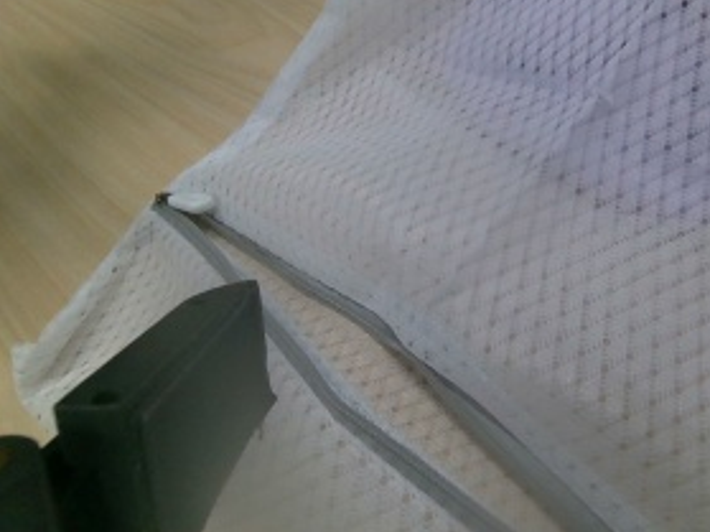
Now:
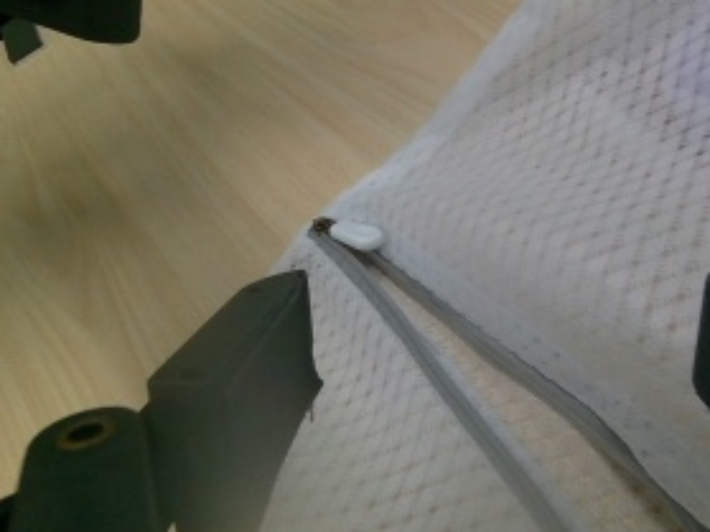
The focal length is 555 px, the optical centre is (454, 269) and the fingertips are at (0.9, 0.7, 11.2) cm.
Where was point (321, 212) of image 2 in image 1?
[164, 188]
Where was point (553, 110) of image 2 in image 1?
[354, 91]
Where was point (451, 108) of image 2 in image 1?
[275, 95]
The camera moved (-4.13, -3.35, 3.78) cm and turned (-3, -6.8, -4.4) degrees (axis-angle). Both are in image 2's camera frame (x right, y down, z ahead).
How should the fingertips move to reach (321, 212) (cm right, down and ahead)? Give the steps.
In image 1: (164, 188)
Lens distortion: small
With the camera's turn undone = (164, 188) rotated by (3, 6.8, 4.4) degrees = (249, 144)
Parallax in x = 249 - 321 = -72 px
Pixels from centre = 249 - 454 = -205 px
Depth = (focal length · move right - pixels from centre · move ahead) / parallax = (555 · (-4.13) - (-205) · 3.78) / (-72) = (-2292.15 - (-774.9)) / (-72) = -1517.25 / (-72) = 21.1 cm
Right of the camera = (x - centre x) · depth / focal length = (321 - 454) · 21.1 / 555 = -5.1 cm
Down from the camera = (y - centre y) · depth / focal length = (212 - 269) · 21.1 / 555 = -2.2 cm
Offset = (right, down, depth) - fingertips = (-5.1, -2.2, 21.1) - (0.9, 0.7, 11.2) = (-6.0, -2.9, 9.9) cm
Between the fingers? no
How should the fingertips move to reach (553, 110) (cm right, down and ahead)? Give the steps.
In image 1: (354, 91)
Lens distortion: small
With the camera's turn undone = (354, 91) rotated by (3, 6.8, 4.4) degrees = (435, 56)
Parallax in x = 435 - 553 = -118 px
Pixels from centre = 435 - 454 = -19 px
Depth = (focal length · move right - pixels from centre · move ahead) / parallax = (555 · (-4.13) - (-19) · 3.78) / (-118) = (-2292.15 - (-71.82)) / (-118) = -2220.33 / (-118) = 18.8 cm
Right of the camera = (x - centre x) · depth / focal length = (553 - 454) · 18.8 / 555 = 3.4 cm
Down from the camera = (y - centre y) · depth / focal length = (110 - 269) · 18.8 / 555 = -5.4 cm
Offset = (right, down, depth) - fingertips = (3.4, -5.4, 18.8) - (0.9, 0.7, 11.2) = (2.5, -6.1, 7.6) cm
Between the fingers? no
